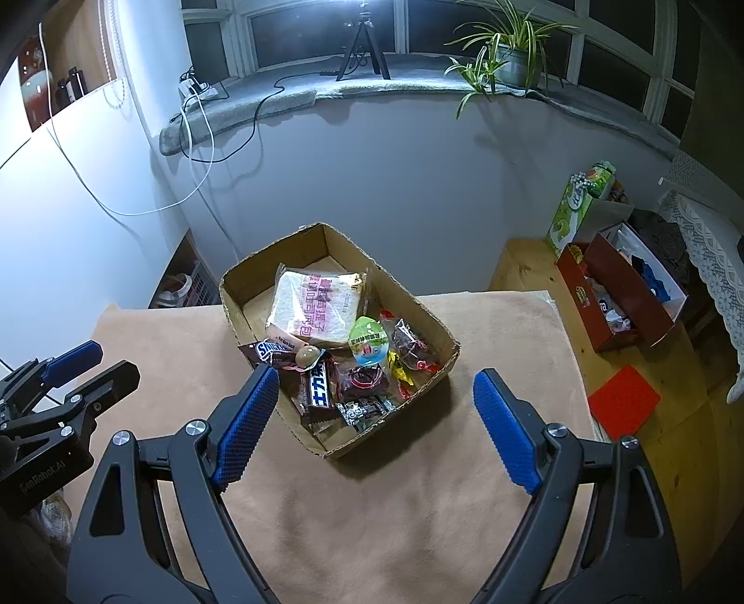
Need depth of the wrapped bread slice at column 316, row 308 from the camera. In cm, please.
31.5 cm.
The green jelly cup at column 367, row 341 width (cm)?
3.9 cm.
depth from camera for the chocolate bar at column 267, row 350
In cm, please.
27.0 cm.
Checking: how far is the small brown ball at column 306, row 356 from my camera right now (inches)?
11.2 in.
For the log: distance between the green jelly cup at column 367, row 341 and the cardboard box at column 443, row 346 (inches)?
3.1 in.
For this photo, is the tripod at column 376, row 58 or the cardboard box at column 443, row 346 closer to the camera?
The cardboard box.
